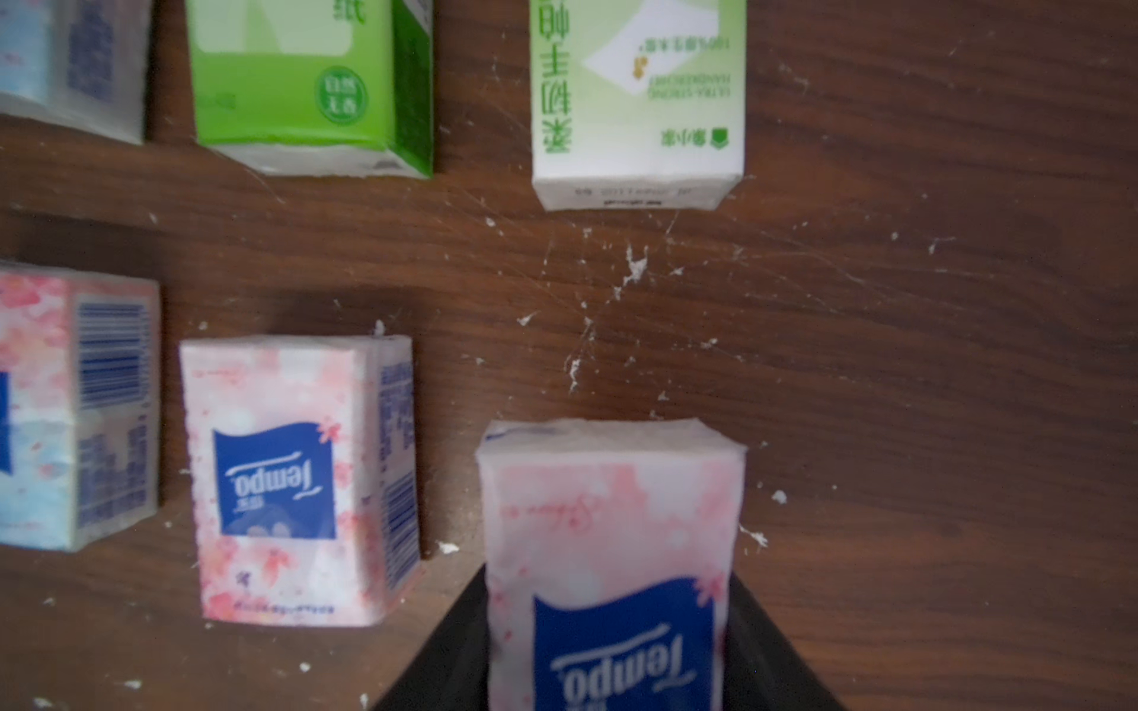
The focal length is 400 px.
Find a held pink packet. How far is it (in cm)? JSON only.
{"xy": [606, 541], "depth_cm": 6.8}
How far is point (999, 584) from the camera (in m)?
0.137
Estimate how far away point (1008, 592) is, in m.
0.137
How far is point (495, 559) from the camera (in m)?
0.067
